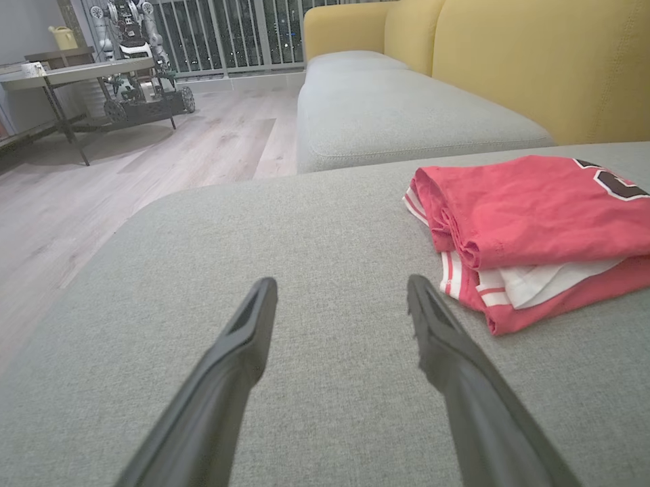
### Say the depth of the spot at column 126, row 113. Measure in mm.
2543

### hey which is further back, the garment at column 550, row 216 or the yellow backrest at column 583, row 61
yellow backrest

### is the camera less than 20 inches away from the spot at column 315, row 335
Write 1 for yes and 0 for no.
1

